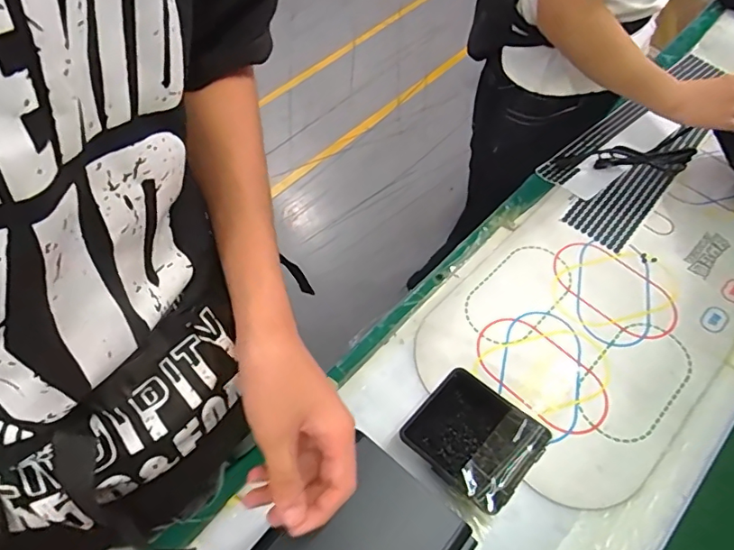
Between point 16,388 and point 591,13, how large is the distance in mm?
771

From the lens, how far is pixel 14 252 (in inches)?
8.02

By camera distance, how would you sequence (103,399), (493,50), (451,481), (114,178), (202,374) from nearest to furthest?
(114,178), (103,399), (202,374), (451,481), (493,50)

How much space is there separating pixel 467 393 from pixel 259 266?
1.299ft

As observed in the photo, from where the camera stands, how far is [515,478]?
1.882 feet

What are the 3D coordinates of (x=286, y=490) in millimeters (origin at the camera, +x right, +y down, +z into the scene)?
(-52, 138, 328)

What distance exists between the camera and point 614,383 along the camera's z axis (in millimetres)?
682

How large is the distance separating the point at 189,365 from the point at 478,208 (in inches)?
30.09

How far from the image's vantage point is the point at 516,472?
0.577 metres

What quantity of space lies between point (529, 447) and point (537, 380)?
0.399ft

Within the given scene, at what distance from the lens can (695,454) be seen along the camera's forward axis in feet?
2.079

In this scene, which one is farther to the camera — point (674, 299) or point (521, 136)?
point (521, 136)

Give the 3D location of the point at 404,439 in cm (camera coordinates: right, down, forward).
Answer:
(4.5, 19.8, 61.4)

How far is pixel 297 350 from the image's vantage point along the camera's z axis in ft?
1.135

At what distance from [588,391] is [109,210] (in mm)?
627

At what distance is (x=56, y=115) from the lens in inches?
7.82

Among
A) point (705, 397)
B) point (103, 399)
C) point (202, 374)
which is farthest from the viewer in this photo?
point (705, 397)

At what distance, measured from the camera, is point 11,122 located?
0.181 metres

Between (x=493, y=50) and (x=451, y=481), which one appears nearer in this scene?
(x=451, y=481)

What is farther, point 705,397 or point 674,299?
point 674,299

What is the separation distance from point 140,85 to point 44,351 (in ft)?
0.438

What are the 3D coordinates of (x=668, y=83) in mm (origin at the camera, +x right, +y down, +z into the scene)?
(416, -264, 705)

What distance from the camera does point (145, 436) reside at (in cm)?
33.8
